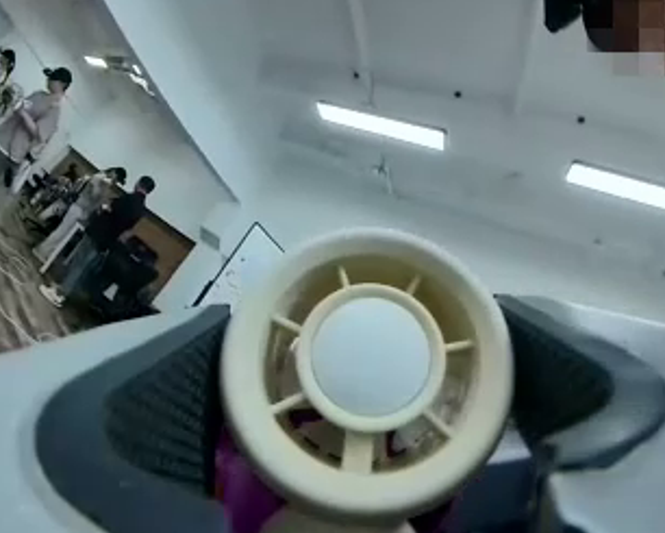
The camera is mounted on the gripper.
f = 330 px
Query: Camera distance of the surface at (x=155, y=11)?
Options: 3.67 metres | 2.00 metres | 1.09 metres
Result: 2.00 metres
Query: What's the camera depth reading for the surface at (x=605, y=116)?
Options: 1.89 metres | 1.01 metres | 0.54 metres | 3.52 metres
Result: 1.89 metres
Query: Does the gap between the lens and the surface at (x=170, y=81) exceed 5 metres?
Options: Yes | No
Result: No
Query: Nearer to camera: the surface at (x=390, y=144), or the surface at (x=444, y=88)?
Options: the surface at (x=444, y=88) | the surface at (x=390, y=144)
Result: the surface at (x=444, y=88)
